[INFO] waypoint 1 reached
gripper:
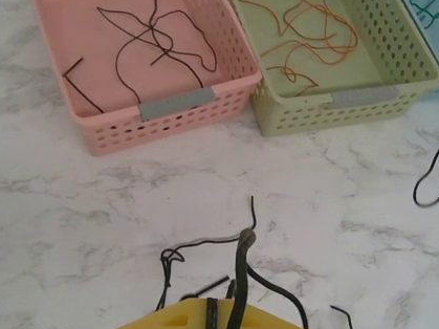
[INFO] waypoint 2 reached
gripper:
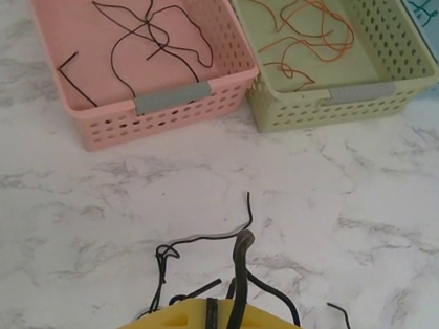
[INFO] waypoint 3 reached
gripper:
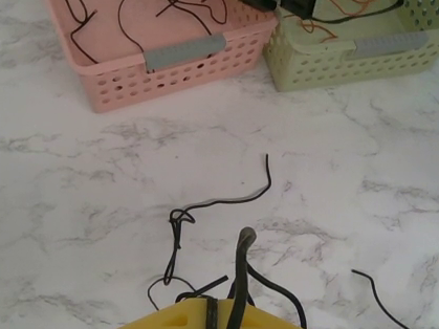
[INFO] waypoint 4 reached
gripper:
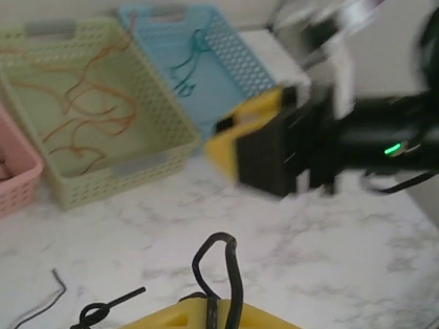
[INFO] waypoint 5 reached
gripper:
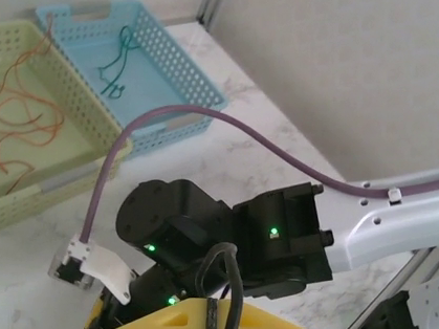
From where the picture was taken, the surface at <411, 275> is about 29.4 in away.
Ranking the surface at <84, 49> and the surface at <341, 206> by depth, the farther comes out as the surface at <84, 49>.
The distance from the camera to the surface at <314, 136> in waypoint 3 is 18.0 in.
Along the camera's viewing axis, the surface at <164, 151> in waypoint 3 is 16.9 in out.
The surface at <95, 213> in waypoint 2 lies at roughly 16.9 in from the camera.
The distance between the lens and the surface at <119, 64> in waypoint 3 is 14.6 in.
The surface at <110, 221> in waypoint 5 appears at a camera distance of 22.7 in.
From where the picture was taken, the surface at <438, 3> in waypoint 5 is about 27.4 in away.
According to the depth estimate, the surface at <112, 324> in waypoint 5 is 13.6 in from the camera.
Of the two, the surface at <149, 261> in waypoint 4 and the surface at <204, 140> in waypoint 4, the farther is the surface at <204, 140> in waypoint 4.
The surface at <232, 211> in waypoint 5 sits 14.1 in from the camera.
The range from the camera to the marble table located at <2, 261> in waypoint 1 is 15.8 in.
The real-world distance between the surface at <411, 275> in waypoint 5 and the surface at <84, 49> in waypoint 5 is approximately 29.1 in.
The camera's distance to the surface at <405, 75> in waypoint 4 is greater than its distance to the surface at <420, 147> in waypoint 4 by 22.4 in.
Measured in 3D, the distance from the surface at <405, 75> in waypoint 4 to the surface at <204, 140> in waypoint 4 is 18.5 in.
